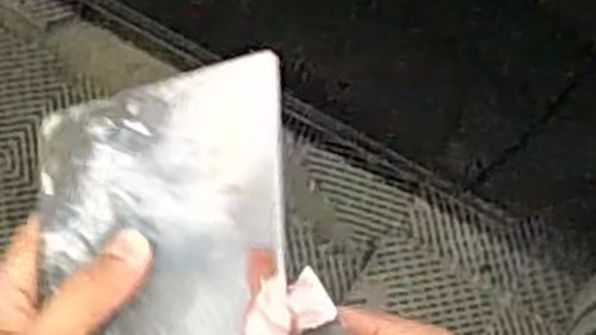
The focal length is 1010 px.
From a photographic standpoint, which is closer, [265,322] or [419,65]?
[265,322]

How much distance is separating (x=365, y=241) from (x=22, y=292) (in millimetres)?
1230

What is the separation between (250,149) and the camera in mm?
407

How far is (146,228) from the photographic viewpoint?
1.321 ft

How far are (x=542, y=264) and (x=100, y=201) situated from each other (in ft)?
4.033

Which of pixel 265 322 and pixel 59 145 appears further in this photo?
pixel 59 145

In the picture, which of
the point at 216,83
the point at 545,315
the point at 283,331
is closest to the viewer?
the point at 283,331

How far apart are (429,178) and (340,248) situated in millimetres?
178

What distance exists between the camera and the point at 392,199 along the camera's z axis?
1.623 metres

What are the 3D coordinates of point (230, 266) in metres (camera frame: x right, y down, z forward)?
(-0.026, 0.038, 0.389)

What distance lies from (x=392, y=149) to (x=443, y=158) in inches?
3.35

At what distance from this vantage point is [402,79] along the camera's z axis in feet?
5.431

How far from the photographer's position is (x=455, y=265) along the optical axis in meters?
1.598

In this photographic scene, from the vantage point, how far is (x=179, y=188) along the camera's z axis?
40.4 centimetres

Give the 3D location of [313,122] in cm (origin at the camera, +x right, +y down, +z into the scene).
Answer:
(2.5, -7.3, 166.2)

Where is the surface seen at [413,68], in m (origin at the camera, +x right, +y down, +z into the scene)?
(0.182, -0.157, 1.641)

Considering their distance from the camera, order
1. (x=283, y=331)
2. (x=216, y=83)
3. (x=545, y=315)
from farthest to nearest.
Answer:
(x=545, y=315)
(x=216, y=83)
(x=283, y=331)

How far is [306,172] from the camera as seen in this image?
65.65 inches

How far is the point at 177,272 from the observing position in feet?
1.289

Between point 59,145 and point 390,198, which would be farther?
point 390,198

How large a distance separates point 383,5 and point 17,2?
625 mm

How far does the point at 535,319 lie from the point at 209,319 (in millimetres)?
1242

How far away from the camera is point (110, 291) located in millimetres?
375
